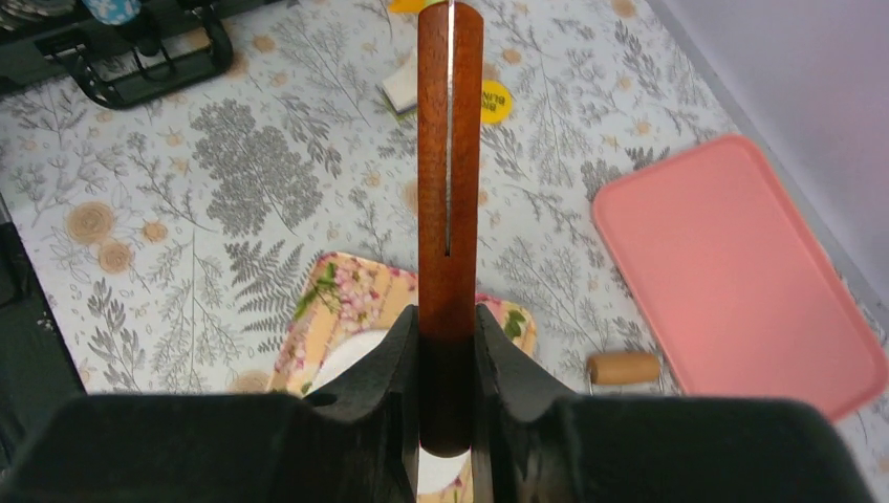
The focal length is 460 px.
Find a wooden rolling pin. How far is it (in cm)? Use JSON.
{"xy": [615, 369], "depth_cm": 40.7}
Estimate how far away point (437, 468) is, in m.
0.387
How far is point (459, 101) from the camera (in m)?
0.096
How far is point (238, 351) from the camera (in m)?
0.398
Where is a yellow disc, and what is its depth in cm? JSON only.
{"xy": [495, 94], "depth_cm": 48.3}
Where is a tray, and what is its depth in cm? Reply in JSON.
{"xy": [763, 334], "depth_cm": 45.9}
